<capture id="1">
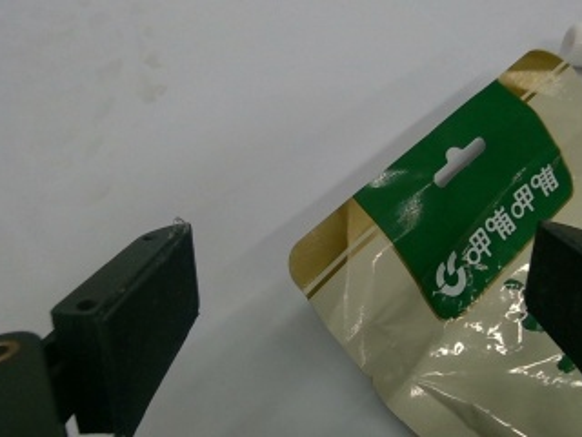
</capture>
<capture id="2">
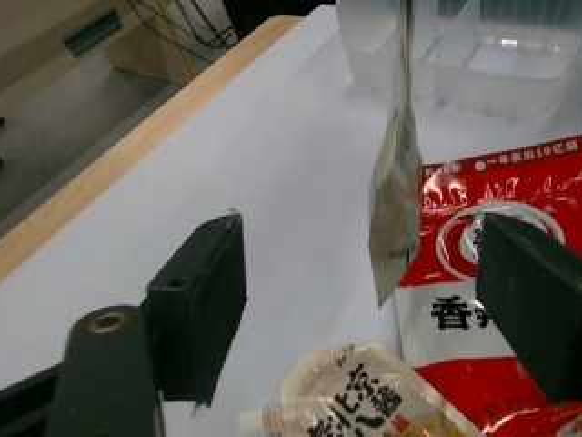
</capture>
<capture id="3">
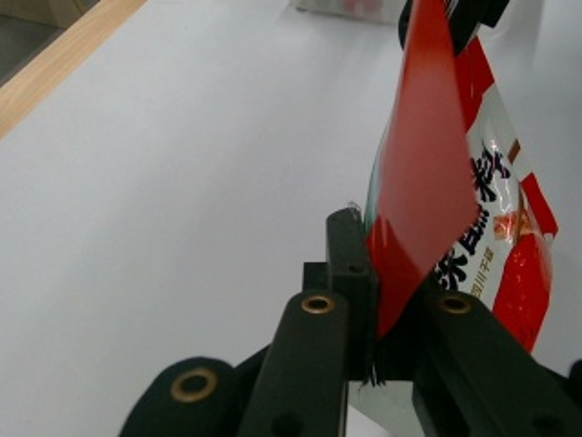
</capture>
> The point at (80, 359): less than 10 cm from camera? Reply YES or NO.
NO
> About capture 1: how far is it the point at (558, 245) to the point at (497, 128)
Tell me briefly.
approx 6.3 cm
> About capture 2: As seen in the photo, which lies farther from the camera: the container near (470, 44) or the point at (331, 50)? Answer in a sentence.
The more distant is the point at (331, 50).
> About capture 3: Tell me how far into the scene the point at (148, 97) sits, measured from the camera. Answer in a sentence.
The point at (148, 97) sits about 36.0 cm away.
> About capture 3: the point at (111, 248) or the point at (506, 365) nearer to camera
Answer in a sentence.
Pretty sure it's the point at (506, 365).
